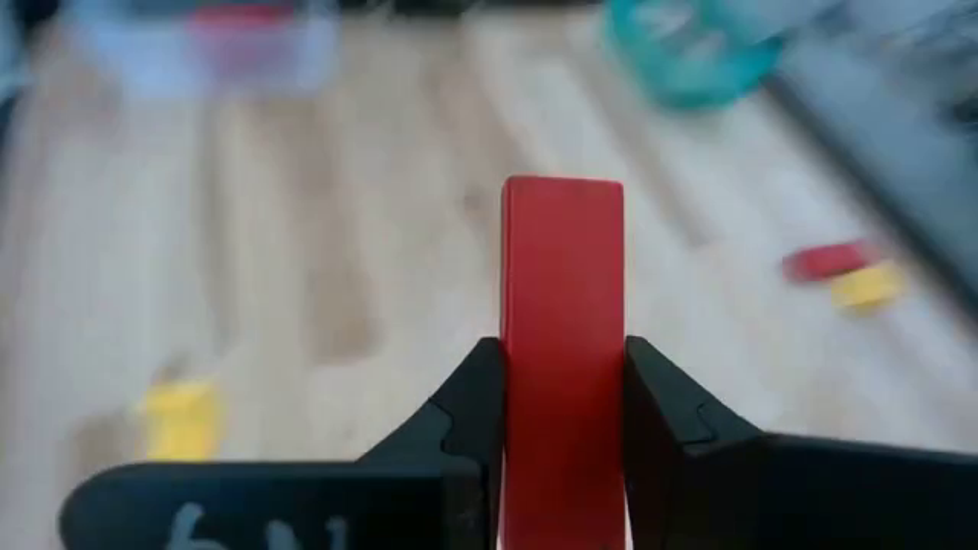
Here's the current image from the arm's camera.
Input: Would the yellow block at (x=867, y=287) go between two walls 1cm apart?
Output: No
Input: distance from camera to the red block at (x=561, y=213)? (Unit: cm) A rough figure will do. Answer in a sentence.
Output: The red block at (x=561, y=213) sits 10cm from the camera.
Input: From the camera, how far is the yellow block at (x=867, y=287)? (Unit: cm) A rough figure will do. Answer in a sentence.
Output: In camera coordinates, the yellow block at (x=867, y=287) has a depth of 41cm.
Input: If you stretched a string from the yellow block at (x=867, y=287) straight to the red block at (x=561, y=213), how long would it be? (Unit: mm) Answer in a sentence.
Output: Measured point to point, the yellow block at (x=867, y=287) and the red block at (x=561, y=213) are 429mm apart.
